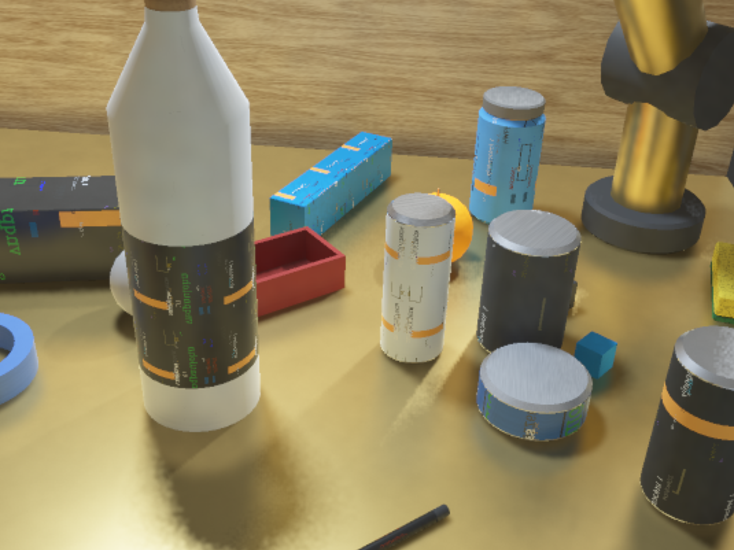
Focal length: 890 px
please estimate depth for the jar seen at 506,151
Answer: 895 mm
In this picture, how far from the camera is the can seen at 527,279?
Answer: 690 mm
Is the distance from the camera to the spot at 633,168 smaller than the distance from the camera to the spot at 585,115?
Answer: Yes
